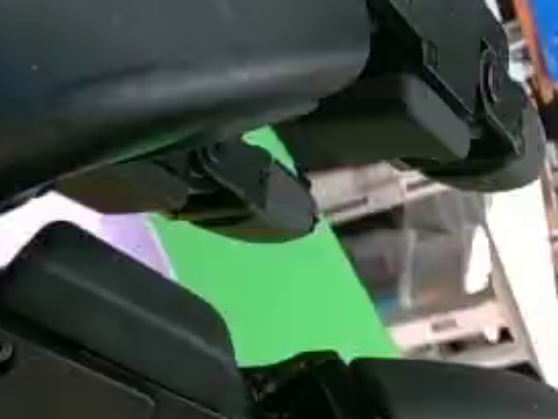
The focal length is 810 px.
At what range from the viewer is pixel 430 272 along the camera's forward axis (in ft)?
8.13

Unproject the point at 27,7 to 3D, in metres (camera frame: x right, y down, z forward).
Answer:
(-0.018, -0.015, 0.063)

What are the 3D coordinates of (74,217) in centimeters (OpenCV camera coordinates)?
(-8.9, 0.5, 37.2)

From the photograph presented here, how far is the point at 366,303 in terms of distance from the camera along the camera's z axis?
0.71m

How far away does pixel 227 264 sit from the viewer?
1.654 feet

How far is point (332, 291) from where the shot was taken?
0.65m

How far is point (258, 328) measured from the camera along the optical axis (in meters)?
0.52

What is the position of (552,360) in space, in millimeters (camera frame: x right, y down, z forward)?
(522, 288, 1473)

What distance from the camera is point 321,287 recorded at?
24.77 inches

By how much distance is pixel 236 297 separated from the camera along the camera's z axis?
0.50 meters

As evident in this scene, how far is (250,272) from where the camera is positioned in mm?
530

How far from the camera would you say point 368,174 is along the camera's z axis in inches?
46.27
